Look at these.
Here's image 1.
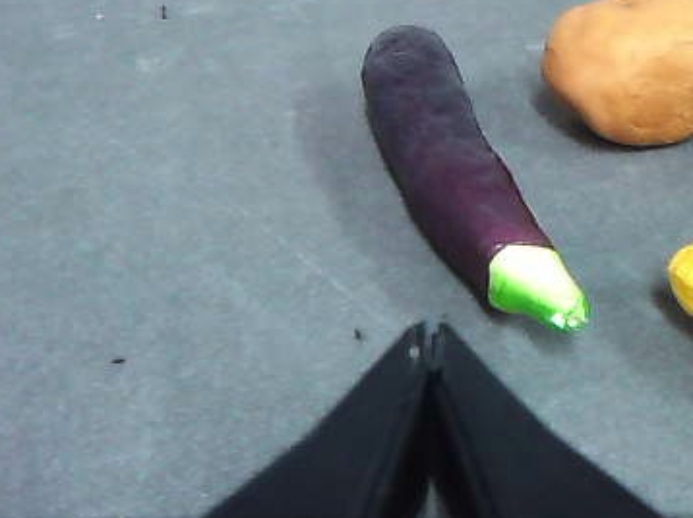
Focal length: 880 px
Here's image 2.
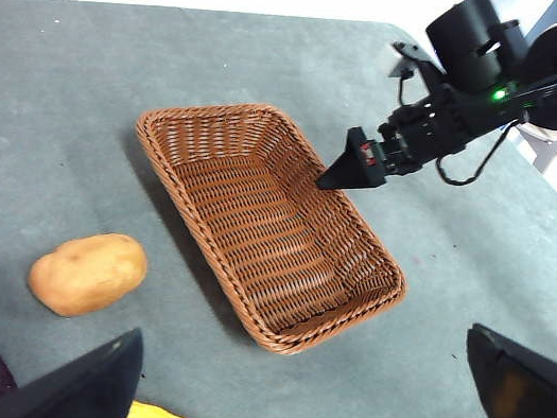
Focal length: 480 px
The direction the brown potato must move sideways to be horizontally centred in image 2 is right.
